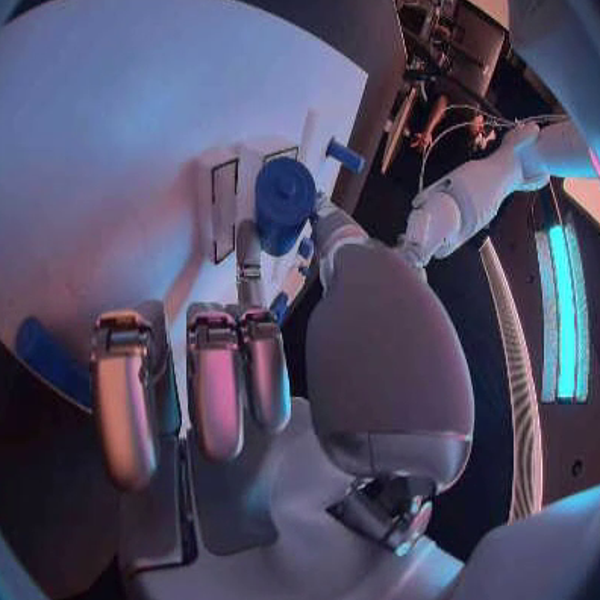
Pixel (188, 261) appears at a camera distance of 11.5 centimeters.
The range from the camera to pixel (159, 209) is 8.0 centimeters.
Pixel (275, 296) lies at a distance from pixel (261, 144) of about 22.5 centimeters.
